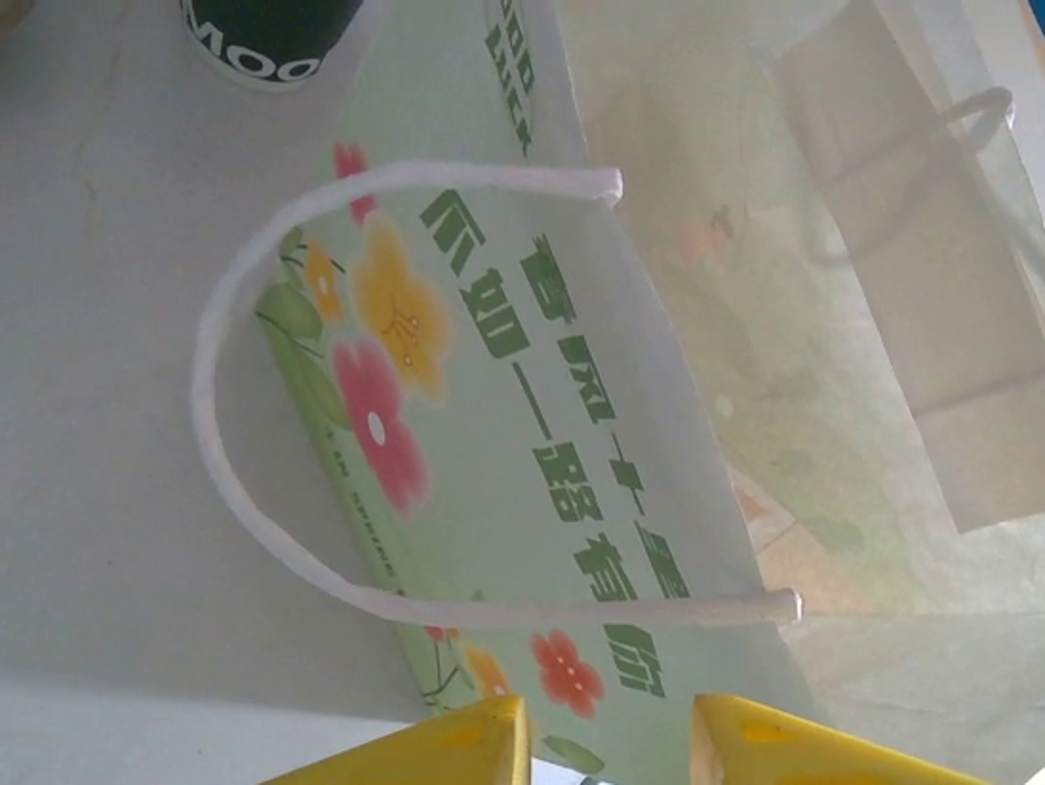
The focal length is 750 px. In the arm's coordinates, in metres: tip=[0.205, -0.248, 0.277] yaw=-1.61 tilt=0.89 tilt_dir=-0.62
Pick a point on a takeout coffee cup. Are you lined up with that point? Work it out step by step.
Takeout coffee cup: pixel (269, 39)
Going straight down, the gripper lands at: (254, 681)
Error right in the image ≈ -0.029 m
Error up in the image ≈ 0.262 m
Image right, in the arm's axes = (cos(yaw), sin(yaw)) = (cos(-1.61), sin(-1.61)) = (-0.039, -0.999)
Image up, in the arm's axes = (-sin(yaw), cos(yaw)) = (0.999, -0.039)
Move = error right × image right + error up × image up = -0.029 × (-0.039, -0.999) + 0.262 × (0.999, -0.039) = (0.263, 0.019) m
Goal = tip + move = (0.205, -0.248) + (0.263, 0.019) = (0.468, -0.229) m
Length of the move = √(0.263² + 0.019²) = 0.264 m
Lined up (within 0.02 m)? 0.264 ≥ 0.02, so no
